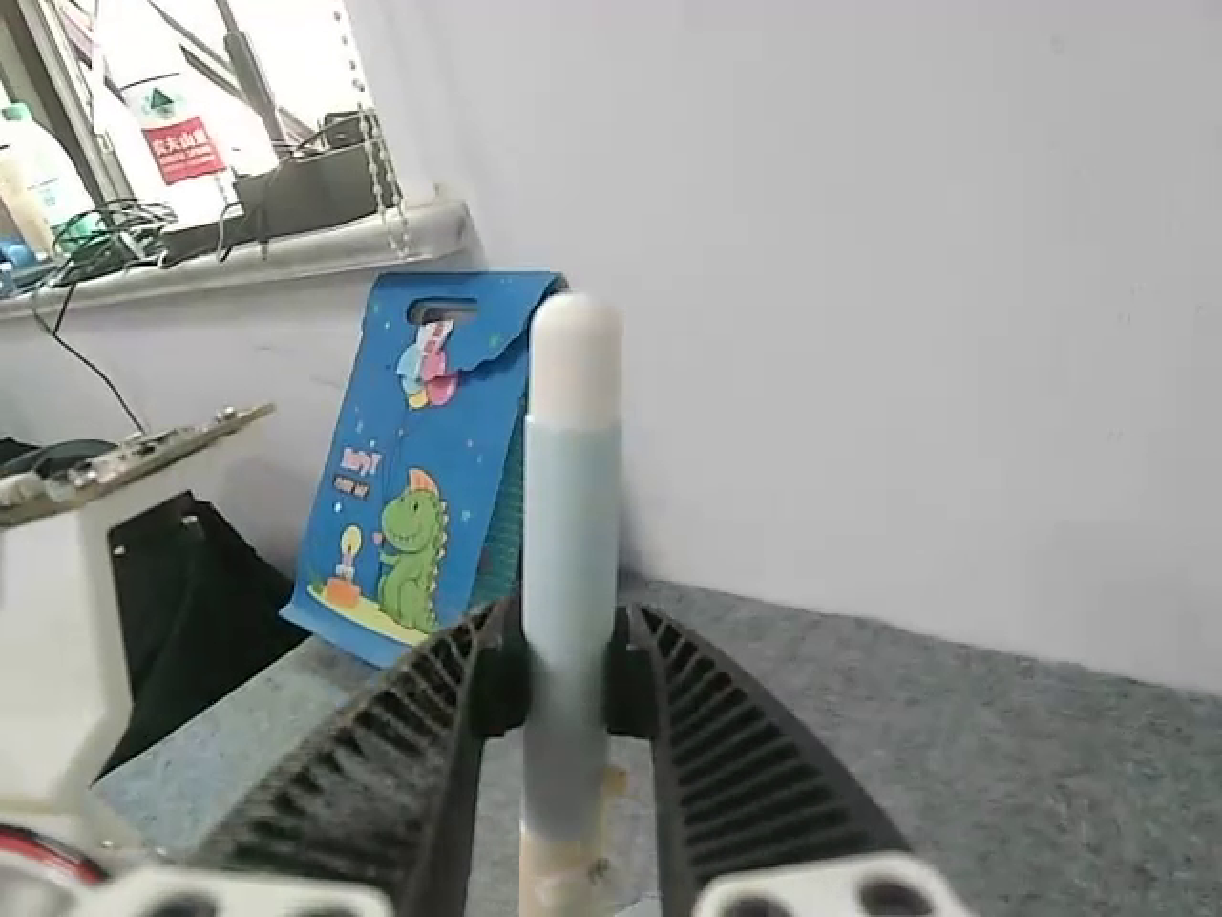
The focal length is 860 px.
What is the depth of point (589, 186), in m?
0.50
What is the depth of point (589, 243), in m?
0.52
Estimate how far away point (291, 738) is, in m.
0.54
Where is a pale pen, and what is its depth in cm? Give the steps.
Location: (569, 497)
Endpoints: (522, 604), (615, 605)
Span in the image = √((615 - 522)² + (605 - 604)²) = 93 px
Physical span ≈ 1.2 cm
Distance = focal length · physical span / span in the image = 860 · 1.2 / 93 = 11.1 cm
